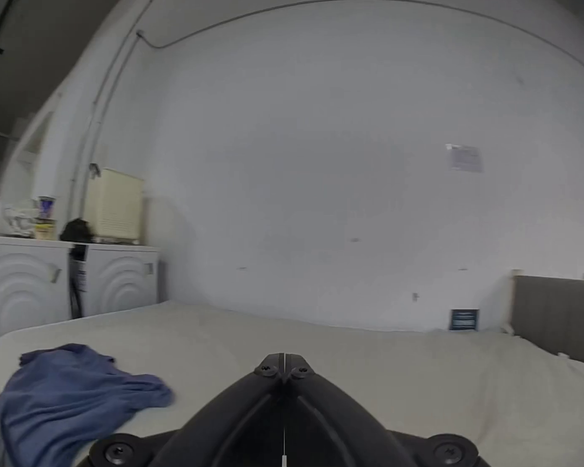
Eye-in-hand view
Prompt: the depth at the spot at pixel (318, 286)?
Response: 1.3 meters

Prompt: delta depth the spot at pixel (159, 265) vs the spot at pixel (301, 409)?
Response: 1.5 meters

Prompt: Guess how far the spot at pixel (186, 116) is from the lens.
Response: 1.7 meters

